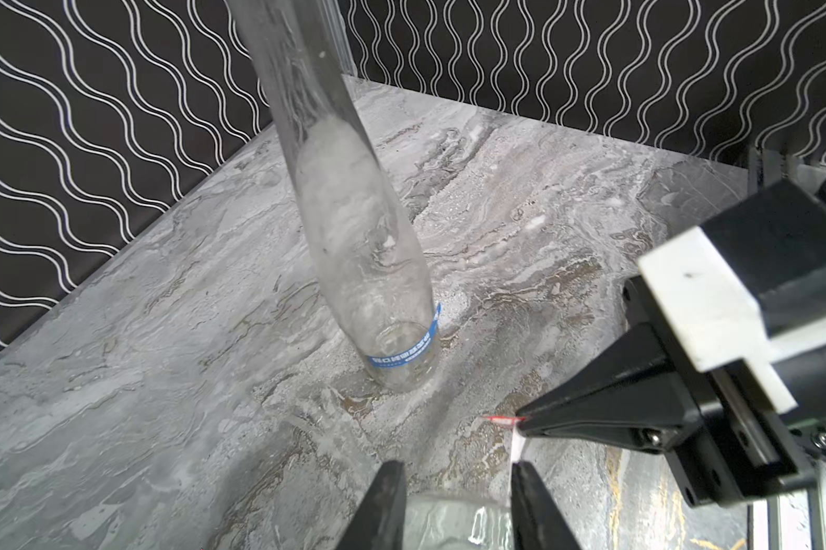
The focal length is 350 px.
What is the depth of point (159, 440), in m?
0.322
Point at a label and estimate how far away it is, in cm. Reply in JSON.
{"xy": [395, 360], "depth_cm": 27.1}
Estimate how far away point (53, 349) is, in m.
0.375
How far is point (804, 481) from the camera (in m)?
0.130
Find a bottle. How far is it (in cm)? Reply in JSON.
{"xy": [371, 269], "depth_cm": 20.5}
